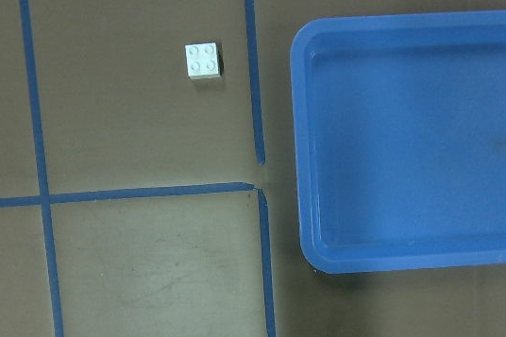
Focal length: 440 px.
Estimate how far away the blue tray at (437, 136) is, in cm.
46.3
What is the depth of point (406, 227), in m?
0.497
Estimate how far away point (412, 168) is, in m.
0.491
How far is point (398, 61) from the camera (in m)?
0.480
